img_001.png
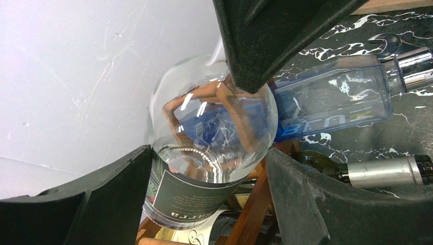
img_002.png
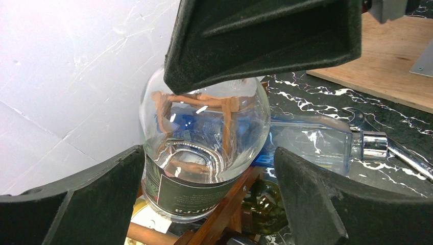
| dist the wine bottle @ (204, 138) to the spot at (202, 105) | 1.8 centimeters. |
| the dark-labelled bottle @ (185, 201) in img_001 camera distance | 15.4 centimeters. |
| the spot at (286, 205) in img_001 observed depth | 10.7 centimeters. |
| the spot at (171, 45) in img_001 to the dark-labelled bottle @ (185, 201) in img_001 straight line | 28.8 centimeters. |
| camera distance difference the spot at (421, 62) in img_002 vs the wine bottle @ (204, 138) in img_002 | 28.2 centimeters. |
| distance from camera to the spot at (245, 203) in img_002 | 29.6 centimeters. |
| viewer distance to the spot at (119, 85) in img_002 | 34.1 centimeters. |
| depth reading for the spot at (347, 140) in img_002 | 23.4 centimeters. |
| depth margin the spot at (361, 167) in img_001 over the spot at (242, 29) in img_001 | 14.9 centimeters. |
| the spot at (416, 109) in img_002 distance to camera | 38.0 centimeters. |
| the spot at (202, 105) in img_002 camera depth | 12.4 centimeters. |
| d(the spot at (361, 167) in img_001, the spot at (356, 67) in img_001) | 11.0 centimeters. |
